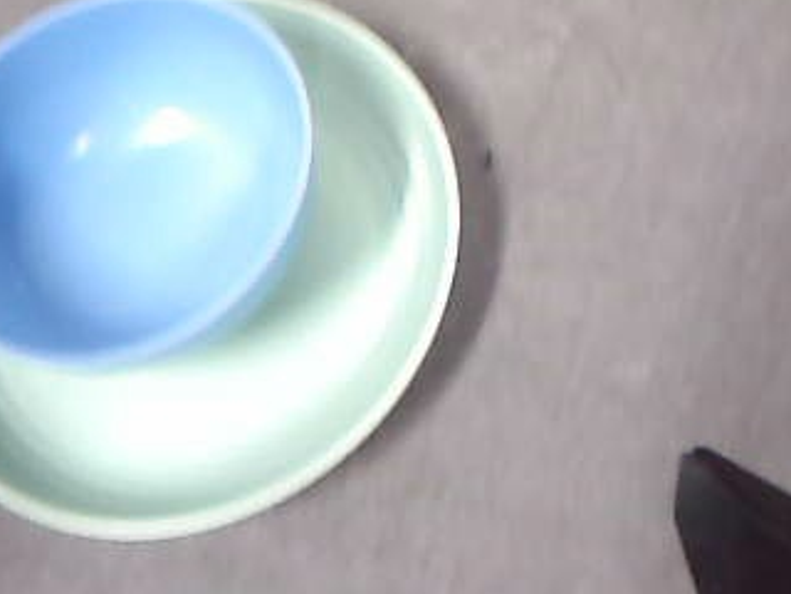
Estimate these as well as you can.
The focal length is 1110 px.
What forward advance puts the fingertips level with the bowl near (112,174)? Measure in millimetres.
290 mm.
How far ahead, along the approach direction, is the plate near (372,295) from the gripper fingers? Measure in millimetres.
236 mm.
how far left-right is the plate relative to the hand
Measure in millimetres.
35 mm right.
In which direction and by how much should the end effector translate sideways to align with the bowl? Measure in millimetres.
58 mm left.
